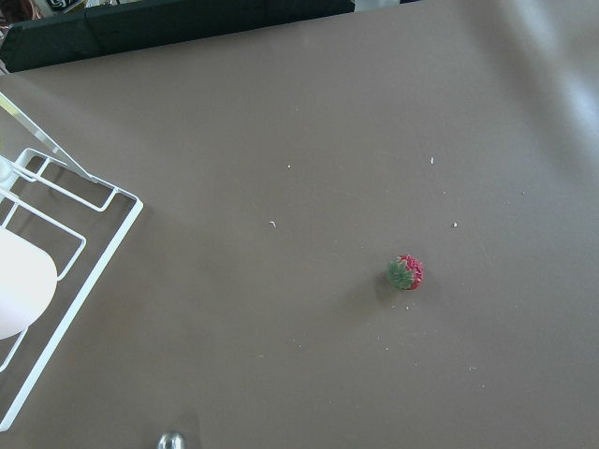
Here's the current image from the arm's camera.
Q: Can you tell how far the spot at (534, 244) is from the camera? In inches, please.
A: 16.6 inches
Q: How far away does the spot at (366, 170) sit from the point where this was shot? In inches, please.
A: 17.4 inches
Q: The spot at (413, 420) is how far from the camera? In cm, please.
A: 36.9 centimeters
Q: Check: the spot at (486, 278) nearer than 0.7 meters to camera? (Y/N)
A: Y
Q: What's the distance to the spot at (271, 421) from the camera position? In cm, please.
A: 36.7 centimeters
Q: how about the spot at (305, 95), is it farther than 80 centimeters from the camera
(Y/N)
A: N
